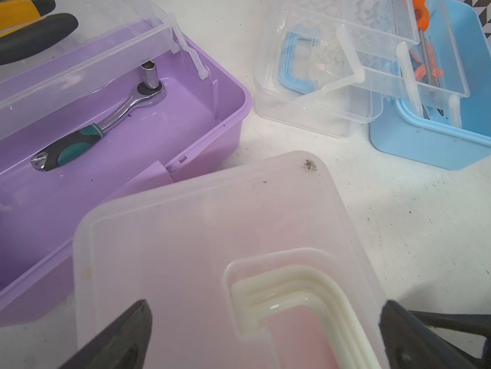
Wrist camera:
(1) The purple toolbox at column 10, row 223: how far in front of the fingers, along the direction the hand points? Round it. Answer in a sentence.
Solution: The gripper's remaining advance to be level with the purple toolbox at column 10, row 223 is 11 cm.
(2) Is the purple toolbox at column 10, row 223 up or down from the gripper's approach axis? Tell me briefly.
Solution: Move the gripper down.
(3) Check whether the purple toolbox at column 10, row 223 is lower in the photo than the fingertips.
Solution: No.
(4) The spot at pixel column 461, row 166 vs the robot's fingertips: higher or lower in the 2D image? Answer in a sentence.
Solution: The spot at pixel column 461, row 166 is higher in the 2D image.
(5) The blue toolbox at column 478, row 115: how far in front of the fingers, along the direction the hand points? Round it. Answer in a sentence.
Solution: The gripper's remaining advance to be level with the blue toolbox at column 478, row 115 is 27 cm.
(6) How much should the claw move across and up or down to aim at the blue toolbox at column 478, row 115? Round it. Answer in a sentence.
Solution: Aligning the claw with the blue toolbox at column 478, row 115 in the gripper's own frame takes 33 cm to the right and 0 cm up.
